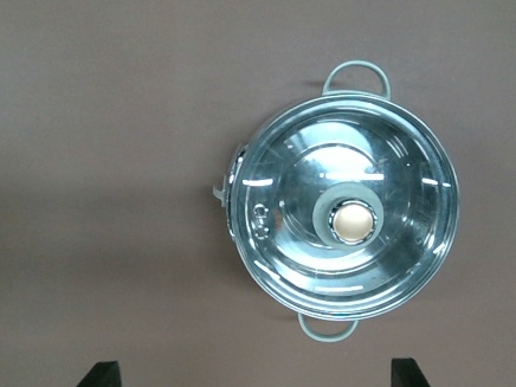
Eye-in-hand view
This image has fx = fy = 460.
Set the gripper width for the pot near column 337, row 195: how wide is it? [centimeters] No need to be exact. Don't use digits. twenty-four centimetres
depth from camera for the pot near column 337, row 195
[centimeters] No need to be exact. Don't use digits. forty-four centimetres
